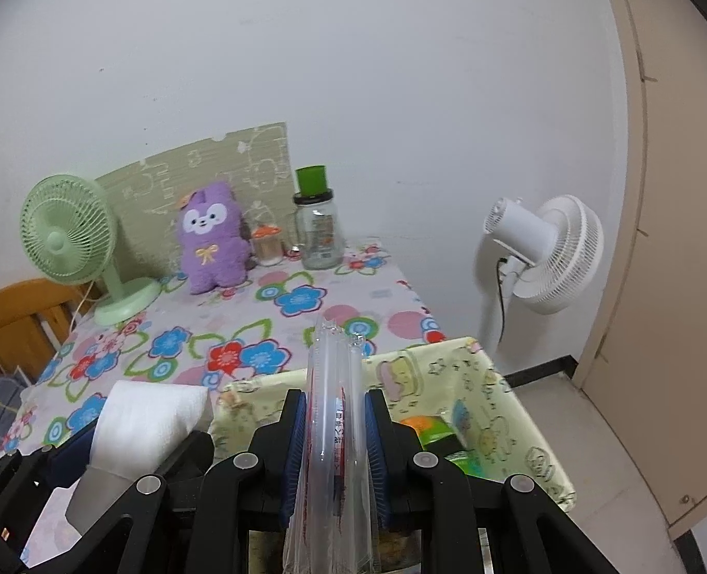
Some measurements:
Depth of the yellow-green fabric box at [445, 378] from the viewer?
0.243 meters.

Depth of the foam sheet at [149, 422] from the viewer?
0.100 meters.

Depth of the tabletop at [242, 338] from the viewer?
0.427 meters.

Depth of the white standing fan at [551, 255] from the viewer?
0.592 meters.

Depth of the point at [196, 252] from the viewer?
0.542 meters.

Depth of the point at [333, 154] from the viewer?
0.636 meters.

